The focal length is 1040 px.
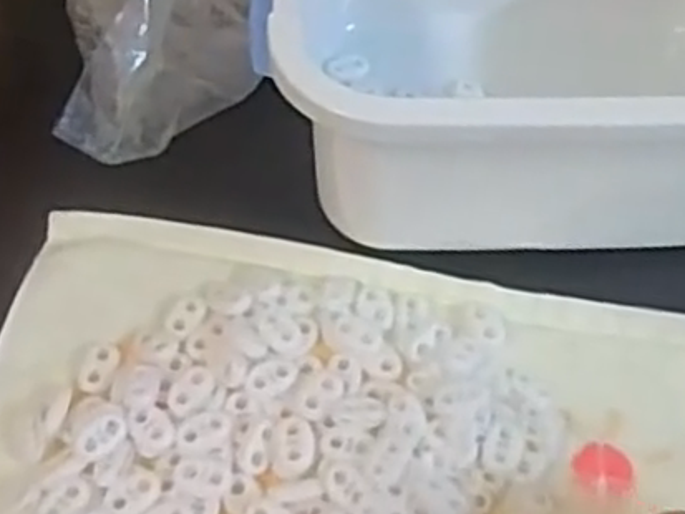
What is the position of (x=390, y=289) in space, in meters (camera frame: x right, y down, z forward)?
(0.021, 0.014, 0.464)

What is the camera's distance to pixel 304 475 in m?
0.41

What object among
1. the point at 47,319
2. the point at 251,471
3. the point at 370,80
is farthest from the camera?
the point at 370,80

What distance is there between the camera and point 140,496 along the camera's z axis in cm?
40.3

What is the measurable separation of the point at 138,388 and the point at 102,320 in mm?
54

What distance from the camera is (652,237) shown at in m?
0.48

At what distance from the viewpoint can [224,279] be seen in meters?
0.47

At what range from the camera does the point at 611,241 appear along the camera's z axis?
1.585 feet

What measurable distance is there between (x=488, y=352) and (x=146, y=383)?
0.14 m

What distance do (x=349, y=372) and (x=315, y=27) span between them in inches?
7.50

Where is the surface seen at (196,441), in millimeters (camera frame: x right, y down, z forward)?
(-57, 72, 415)

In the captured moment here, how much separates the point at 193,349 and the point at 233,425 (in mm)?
42

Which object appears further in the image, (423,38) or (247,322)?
(423,38)

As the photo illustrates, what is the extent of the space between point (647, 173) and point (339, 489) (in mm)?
197

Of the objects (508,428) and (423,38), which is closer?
(508,428)

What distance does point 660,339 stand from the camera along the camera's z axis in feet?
1.50

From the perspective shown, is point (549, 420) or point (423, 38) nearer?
point (549, 420)

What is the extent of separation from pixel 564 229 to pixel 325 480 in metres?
0.16

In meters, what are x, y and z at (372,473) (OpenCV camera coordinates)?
(0.011, 0.082, 0.407)

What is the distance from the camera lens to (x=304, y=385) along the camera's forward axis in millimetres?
429

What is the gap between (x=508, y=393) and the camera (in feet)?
1.42

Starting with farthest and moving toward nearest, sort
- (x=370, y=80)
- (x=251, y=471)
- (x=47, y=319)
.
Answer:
1. (x=370, y=80)
2. (x=47, y=319)
3. (x=251, y=471)

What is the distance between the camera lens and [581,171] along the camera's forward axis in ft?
1.53
